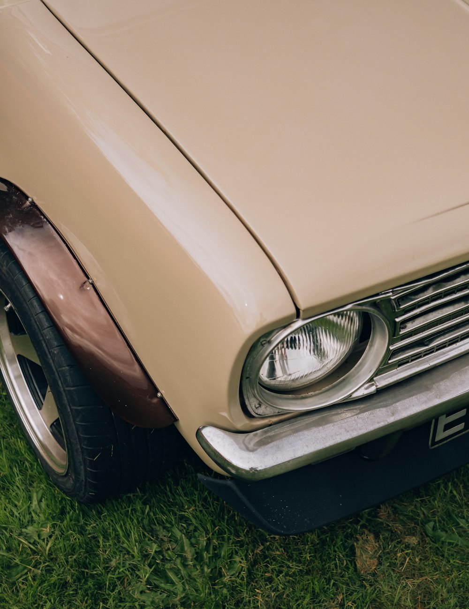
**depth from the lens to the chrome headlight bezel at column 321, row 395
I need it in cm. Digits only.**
130.9

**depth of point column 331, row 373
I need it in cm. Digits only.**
132.5

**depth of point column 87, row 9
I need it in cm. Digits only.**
145.7

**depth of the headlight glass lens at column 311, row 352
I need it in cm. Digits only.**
126.6

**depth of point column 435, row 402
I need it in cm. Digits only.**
134.2

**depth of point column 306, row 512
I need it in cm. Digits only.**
142.3

